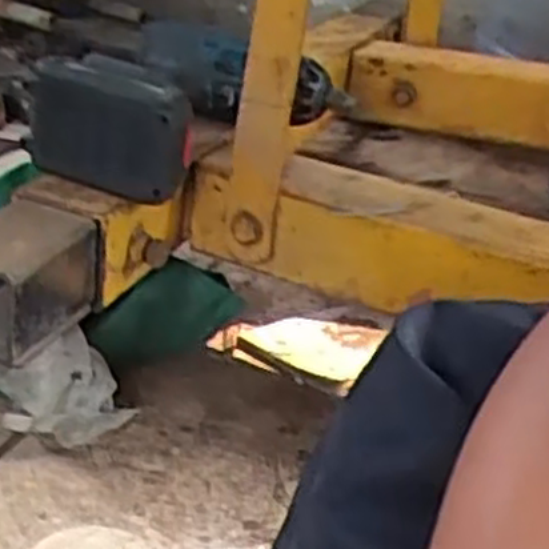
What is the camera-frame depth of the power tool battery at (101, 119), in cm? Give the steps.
Edges: (31, 127), (189, 127)
Physical size across the line of sight ≈ 10.2 cm
Apparent size = 189 − 31 = 158 px
Focal length ≈ 1020 px
Distance from the camera = focal length × physical size / apparent size = 1020 × 10.2 / 158 = 65.8 cm
